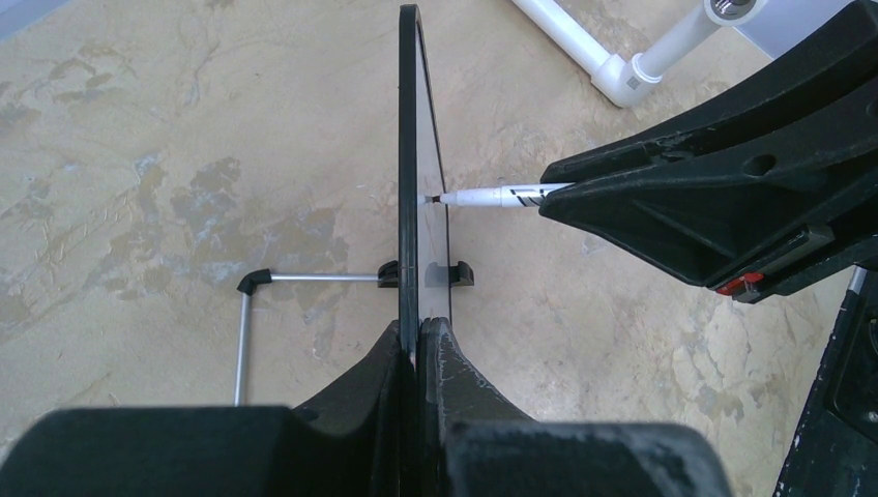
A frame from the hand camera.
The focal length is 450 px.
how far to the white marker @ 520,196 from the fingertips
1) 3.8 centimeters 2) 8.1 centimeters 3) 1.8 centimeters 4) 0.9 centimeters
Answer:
2
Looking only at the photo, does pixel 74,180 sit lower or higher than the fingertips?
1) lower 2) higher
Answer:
2
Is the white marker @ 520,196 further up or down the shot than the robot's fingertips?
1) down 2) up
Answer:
2
